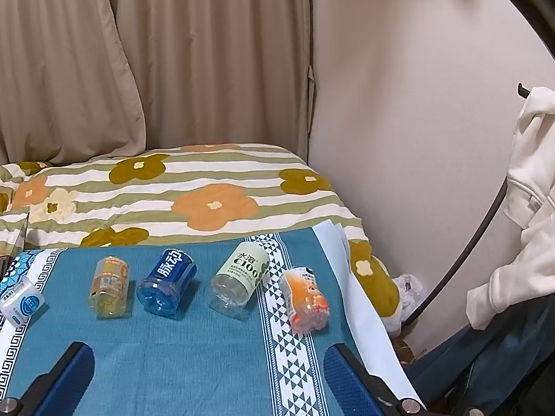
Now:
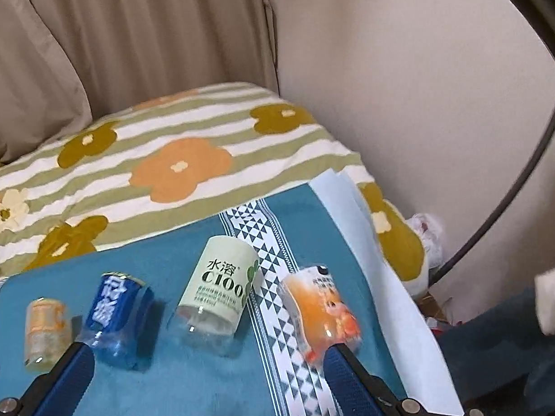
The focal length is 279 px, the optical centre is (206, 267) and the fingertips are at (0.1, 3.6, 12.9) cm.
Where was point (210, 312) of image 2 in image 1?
[236, 279]
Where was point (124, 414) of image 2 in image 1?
[156, 347]
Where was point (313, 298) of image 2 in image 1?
[300, 284]
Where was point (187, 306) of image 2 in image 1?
[222, 274]
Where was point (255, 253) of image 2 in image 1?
[267, 258]
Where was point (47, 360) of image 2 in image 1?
[112, 296]
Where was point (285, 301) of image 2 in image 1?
[283, 289]
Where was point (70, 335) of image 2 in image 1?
[126, 289]
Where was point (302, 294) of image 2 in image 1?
[294, 282]
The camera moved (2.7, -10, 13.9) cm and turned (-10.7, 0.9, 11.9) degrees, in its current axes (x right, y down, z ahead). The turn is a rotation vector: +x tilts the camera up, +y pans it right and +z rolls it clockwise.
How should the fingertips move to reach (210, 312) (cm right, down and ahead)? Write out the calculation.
In image 1: (236, 279)
Lens distortion: small
Without the rotation = (236, 279) rotated by (10.7, -0.9, -11.9) degrees = (228, 221)
Disparity in y = 221 - 312 = -91 px
Pixels from centre = 221 - 267 = -46 px
Depth = (focal length * move down - pixels from centre * move ahead) / disparity = (279 * (-10) - (-46) * 13.9) / (-91) = (-2790 - (-639.4)) / (-91) = -2150.6 / (-91) = 23.6 cm
Right of the camera = (x - centre x) * depth / focal length = (210 - 206) * 23.6 / 279 = 0.3 cm
Down from the camera = (y - centre y) * depth / focal length = (312 - 267) * 23.6 / 279 = 3.8 cm
From the fingertips = (right, down, depth) - fingertips = (0.3, 3.8, 23.6) - (0.1, 3.6, 12.9) = (0.2, 0.2, 10.7) cm
If I closed now, would that point be between the fingertips? no
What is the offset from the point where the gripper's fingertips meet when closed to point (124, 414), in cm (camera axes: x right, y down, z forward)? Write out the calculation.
In image 1: (156, 347)
Lens distortion: too large to triangulate
Depth: about 25.1 cm
Right of the camera: about -8.6 cm
Down from the camera: about 15.3 cm
From the fingertips = (right, down, depth) - fingertips = (-8.6, 15.3, 25.1) - (0.1, 3.6, 12.9) = (-8.7, 11.7, 12.2) cm
If I closed now, would that point be between the fingertips? no
